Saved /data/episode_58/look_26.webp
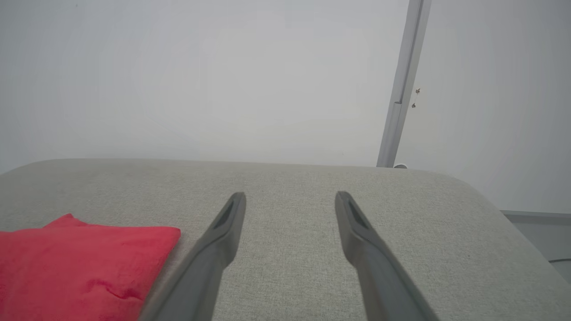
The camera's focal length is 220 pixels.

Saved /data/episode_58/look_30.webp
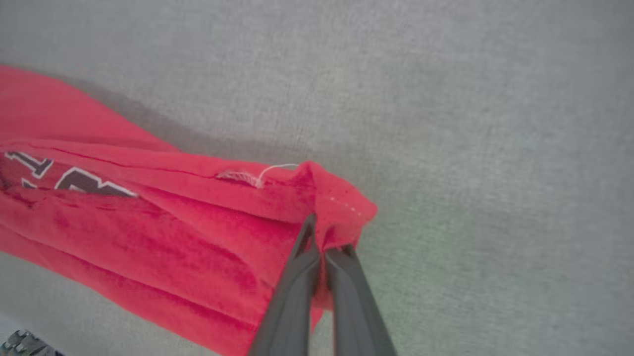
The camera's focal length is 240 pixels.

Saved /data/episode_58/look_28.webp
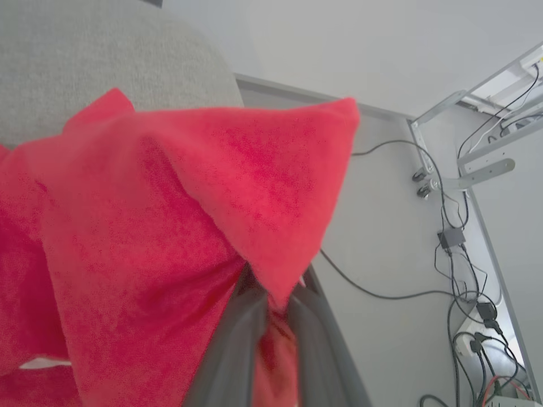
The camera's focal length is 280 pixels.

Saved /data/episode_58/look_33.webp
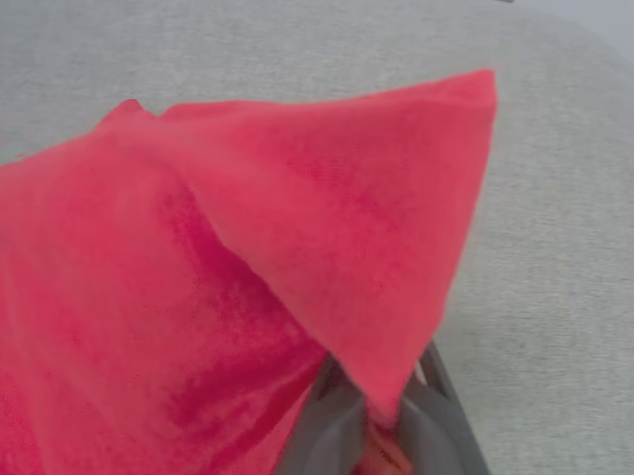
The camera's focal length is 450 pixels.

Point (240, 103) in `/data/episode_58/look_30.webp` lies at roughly 0.177 m from the camera.
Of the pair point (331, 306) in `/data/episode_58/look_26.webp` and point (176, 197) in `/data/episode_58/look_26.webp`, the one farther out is point (176, 197) in `/data/episode_58/look_26.webp`.
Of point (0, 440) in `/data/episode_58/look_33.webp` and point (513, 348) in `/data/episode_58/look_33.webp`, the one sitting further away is point (513, 348) in `/data/episode_58/look_33.webp`.
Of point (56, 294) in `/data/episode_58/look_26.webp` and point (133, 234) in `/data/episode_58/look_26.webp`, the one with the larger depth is point (133, 234) in `/data/episode_58/look_26.webp`.
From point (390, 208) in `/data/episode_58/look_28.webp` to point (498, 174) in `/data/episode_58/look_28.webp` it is 0.301 m.
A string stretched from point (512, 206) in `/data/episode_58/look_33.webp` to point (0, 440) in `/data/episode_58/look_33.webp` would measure 0.252 m.
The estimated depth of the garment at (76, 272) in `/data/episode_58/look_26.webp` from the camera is 0.195 m.
